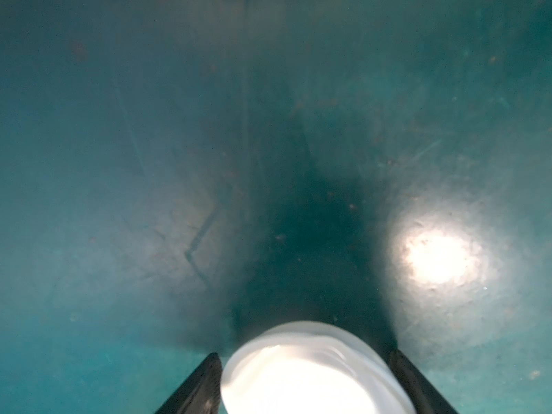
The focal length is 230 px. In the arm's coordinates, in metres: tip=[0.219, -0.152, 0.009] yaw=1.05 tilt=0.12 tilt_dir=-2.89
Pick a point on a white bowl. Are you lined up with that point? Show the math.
White bowl: pixel (310, 380)
Going straight down, the gripper lands at: (302, 356)
Error right in the image ≈ 0.004 m
Error up in the image ≈ 0.015 m (measured parallel to the ground, though from here the point appears below the landing spot)
Image right, in the arm's axes = (cos(yaw), sin(yaw)) = (cos(1.05), sin(1.05)) = (0.498, 0.867)
Image up, in the arm's axes = (-sin(yaw), cos(yaw)) = (-0.867, 0.498)
Move = error right × image right + error up × image up = 0.004 × (0.498, 0.867) + 0.015 × (-0.867, 0.498) = (-0.011, 0.011) m
New position = tip + move = (0.219, -0.152) + (-0.011, 0.011) = (0.208, -0.141) m
Distance to move = √((-0.011)² + 0.011²) = 0.016 m
Lined up (within 0.02 m)? 0.016 < 0.02, so yes
